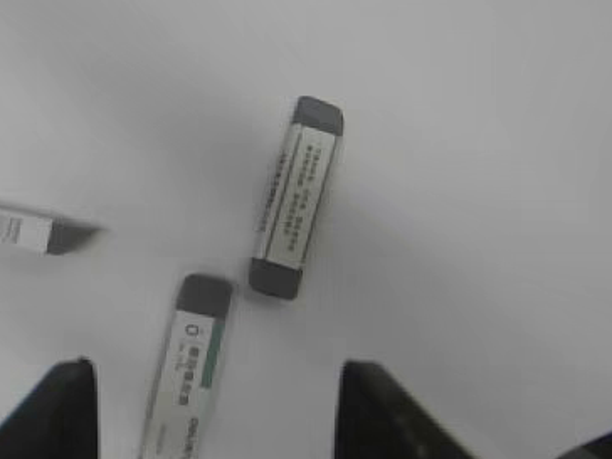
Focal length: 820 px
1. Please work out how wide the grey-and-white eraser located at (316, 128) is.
around 0.016 metres
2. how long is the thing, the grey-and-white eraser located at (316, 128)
around 0.065 metres
